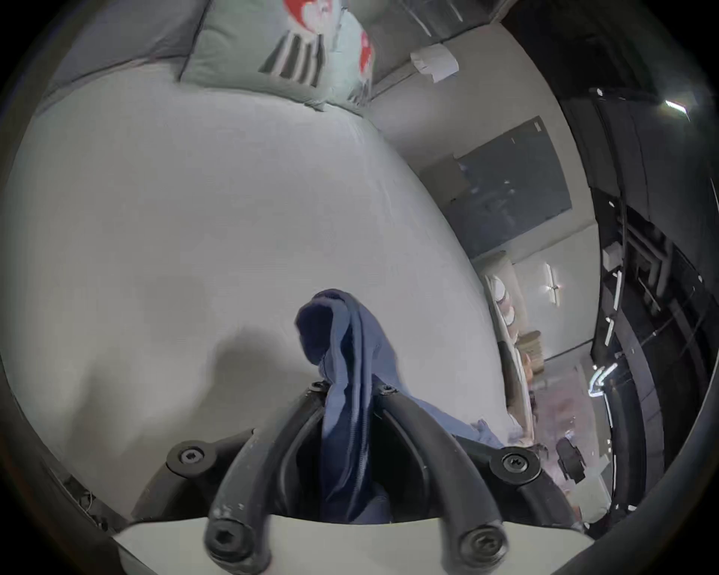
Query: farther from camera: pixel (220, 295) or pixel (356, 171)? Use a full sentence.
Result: Comparing pixel (220, 295) with pixel (356, 171), the object at greater depth is pixel (356, 171).
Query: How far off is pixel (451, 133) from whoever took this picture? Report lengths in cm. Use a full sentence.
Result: From the viewpoint of this photo, pixel (451, 133) is 201.5 centimetres away.
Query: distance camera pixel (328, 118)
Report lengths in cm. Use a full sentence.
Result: Pixel (328, 118) lies at roughly 52.0 centimetres from the camera.
